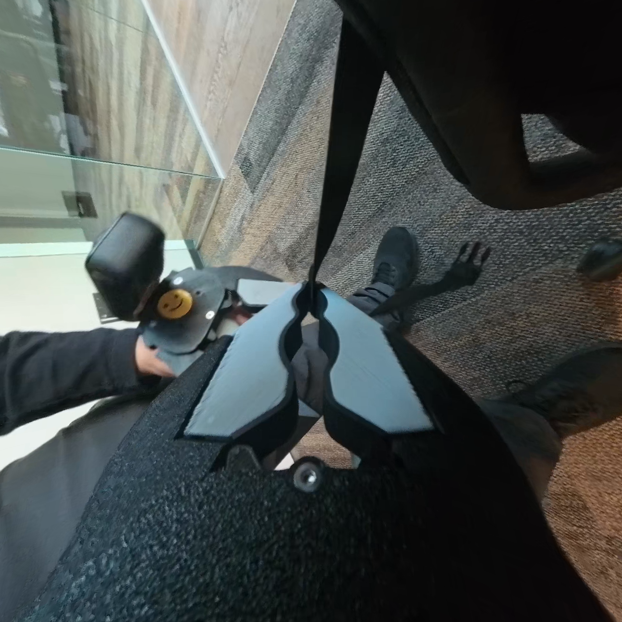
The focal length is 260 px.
Check whether the distance from the camera to the surface at 298,272 is below 1400 mm. Format: JSON Answer: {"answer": true}
Which is the more distant of the black strap at 350,100 and the chair caster at 599,259? Format: JSON Answer: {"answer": "chair caster"}
distance from the dark bag-like mass at 505,84 to the surface at 298,272, in mm? Format: JSON Answer: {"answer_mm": 900}
Estimate the camera's range to the dark bag-like mass at 505,84. [mm] Format: JSON Answer: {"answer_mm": 98}
